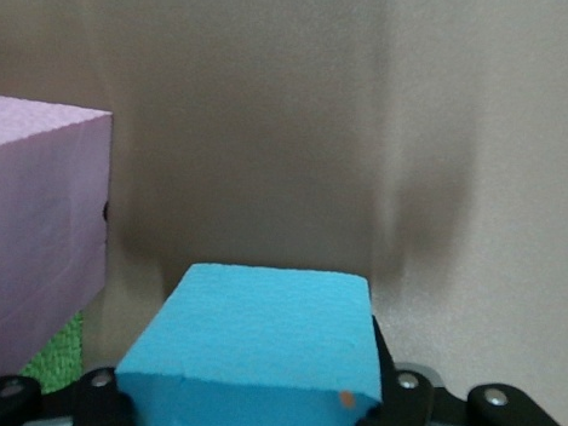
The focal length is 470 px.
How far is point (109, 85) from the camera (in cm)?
14.7
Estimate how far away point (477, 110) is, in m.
0.140
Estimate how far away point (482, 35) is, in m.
0.135
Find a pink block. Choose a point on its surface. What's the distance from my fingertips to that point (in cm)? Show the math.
Where the fingertips would meet: at (272, 351), depth ≈ 16.4 cm
Pink block: at (1, 243), depth ≈ 10.5 cm
Forward = object depth − fingertip depth = 10.5 − 16.4 = -5.9 cm
Right of the fingertips ≈ -5.7 cm
Down from the fingertips ≈ -4.7 cm
Straight-line distance = √(forward² + right² + down²) = √((-5.9)² + (-5.7)² + (-4.7)²) = 9.5 cm
